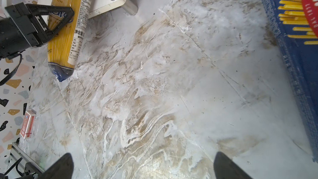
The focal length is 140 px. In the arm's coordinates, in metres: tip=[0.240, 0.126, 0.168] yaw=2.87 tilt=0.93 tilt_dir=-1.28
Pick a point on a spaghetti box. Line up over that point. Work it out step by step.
Spaghetti box: pixel (307, 67)
Spot straight below the gripper: (202, 138)
Offset right in the picture ≈ 0.117 m
Offset up in the picture ≈ 0.070 m
Picture right, in the arm's axes = (cos(yaw), sin(yaw)) = (cos(2.87), sin(2.87)) = (-0.963, 0.268)
Picture up, in the arm's axes = (-sin(yaw), cos(yaw)) = (-0.268, -0.963)
Move = offset right × picture right + offset up × picture up = 0.117 × (-0.963, 0.268) + 0.070 × (-0.268, -0.963) = (-0.131, -0.036) m
Goal = tip + move = (0.240, 0.126) + (-0.131, -0.036) = (0.109, 0.090) m
Length of the move = √((-0.131)² + (-0.036)²) = 0.136 m
Lined up before the move (within 0.02 m)? 0.136 ≥ 0.02, so no
